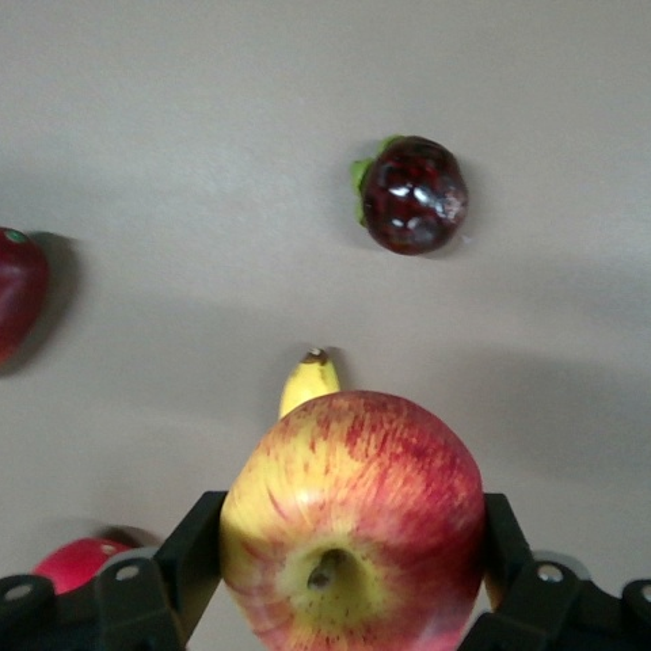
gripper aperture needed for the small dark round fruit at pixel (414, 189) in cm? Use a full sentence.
In reality, the small dark round fruit at pixel (414, 189) is 5.6 centimeters wide.
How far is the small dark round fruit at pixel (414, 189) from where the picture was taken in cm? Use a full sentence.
The estimated depth of the small dark round fruit at pixel (414, 189) from the camera is 26.3 centimeters.
